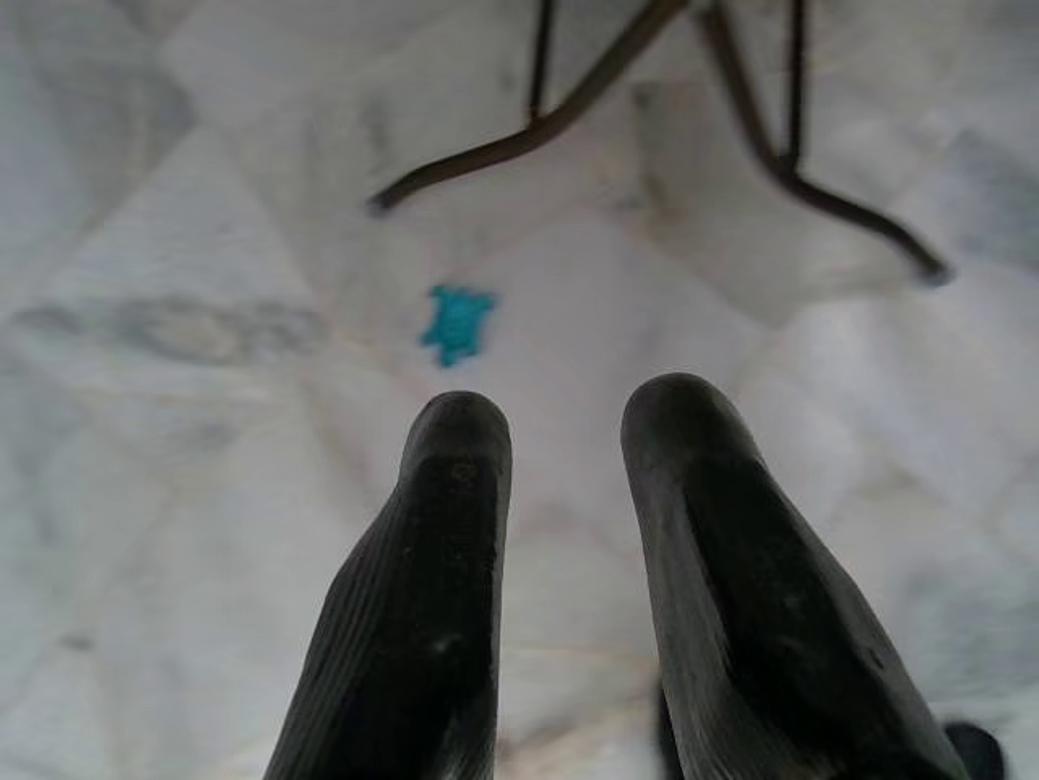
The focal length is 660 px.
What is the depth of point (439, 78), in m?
0.824
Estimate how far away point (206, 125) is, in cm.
83.1
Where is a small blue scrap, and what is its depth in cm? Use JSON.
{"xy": [460, 322], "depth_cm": 70.5}
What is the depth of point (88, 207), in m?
0.823
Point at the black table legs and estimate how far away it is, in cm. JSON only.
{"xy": [599, 78], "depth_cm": 51.4}
